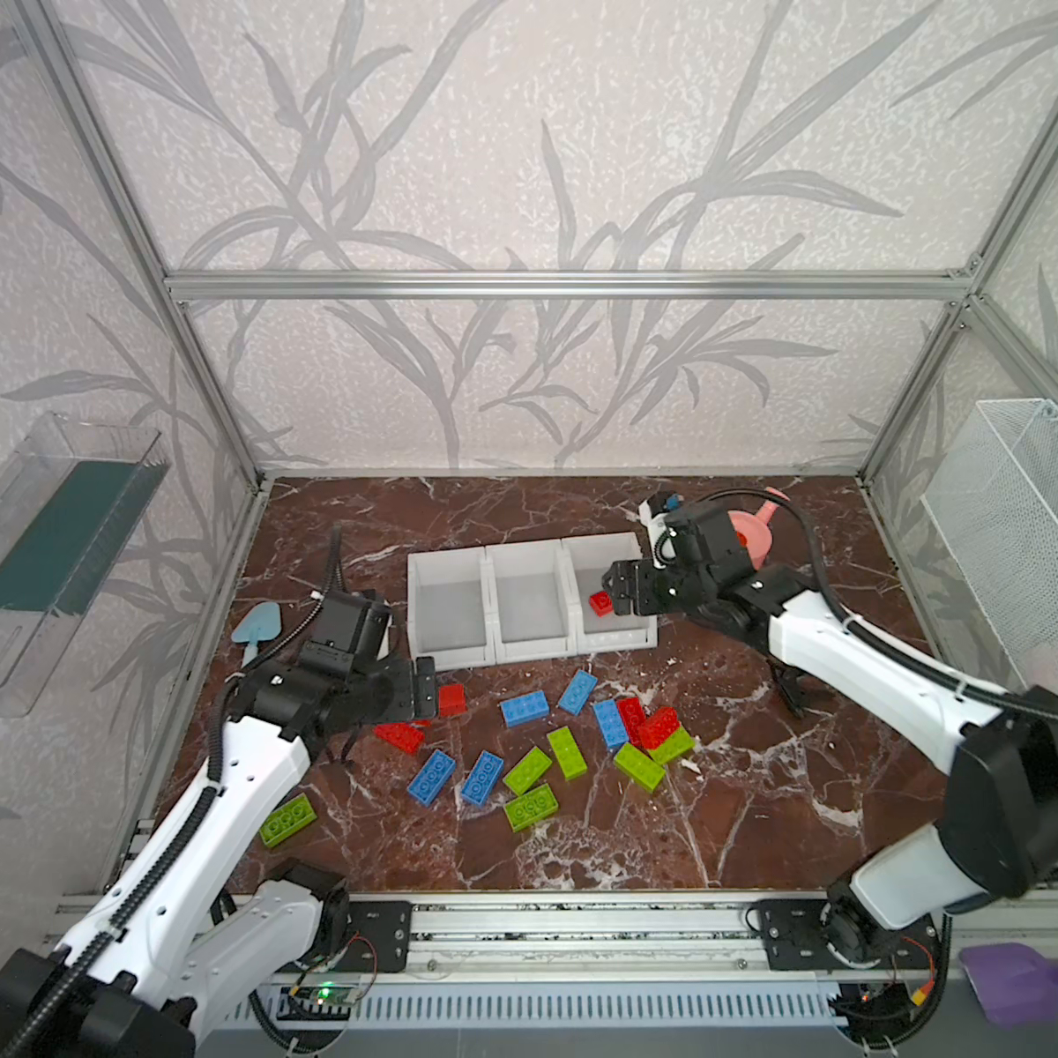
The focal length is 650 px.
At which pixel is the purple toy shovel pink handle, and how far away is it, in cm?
(1014, 983), 71.5 cm
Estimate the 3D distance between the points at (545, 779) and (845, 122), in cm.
92.8
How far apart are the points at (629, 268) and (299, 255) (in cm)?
48.7
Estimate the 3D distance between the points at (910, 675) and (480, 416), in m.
0.848
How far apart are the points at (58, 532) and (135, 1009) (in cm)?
54.8
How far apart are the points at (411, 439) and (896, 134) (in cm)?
86.1
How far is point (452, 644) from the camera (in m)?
0.971
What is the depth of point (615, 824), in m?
0.834
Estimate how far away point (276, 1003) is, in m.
0.714
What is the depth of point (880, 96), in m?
0.799
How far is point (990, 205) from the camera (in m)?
0.895
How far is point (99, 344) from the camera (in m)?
0.855
